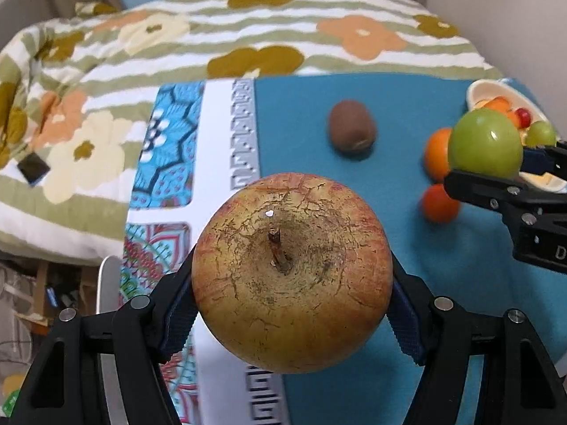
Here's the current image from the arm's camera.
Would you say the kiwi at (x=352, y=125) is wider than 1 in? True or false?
true
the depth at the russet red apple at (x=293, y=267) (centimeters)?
7.2 cm
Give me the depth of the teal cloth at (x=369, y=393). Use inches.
6.0 in
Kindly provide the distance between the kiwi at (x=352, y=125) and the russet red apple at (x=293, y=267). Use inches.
7.9 in
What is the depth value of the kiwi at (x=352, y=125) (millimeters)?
251 mm
